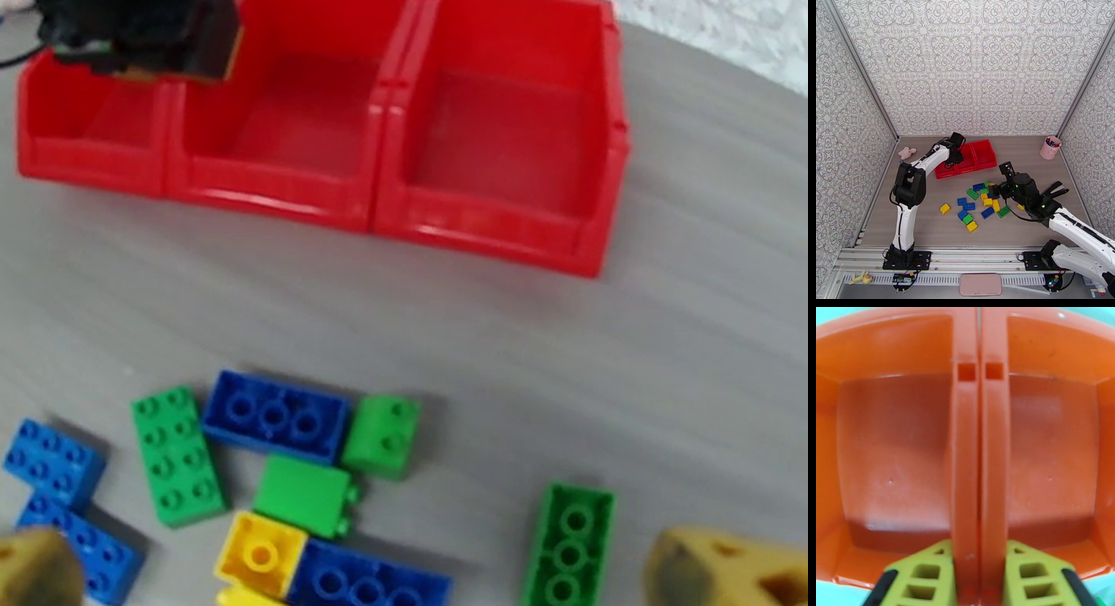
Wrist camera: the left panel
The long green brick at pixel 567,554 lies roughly 19.7 cm from the fingertips.
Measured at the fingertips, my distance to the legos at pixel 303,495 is 19.3 cm.
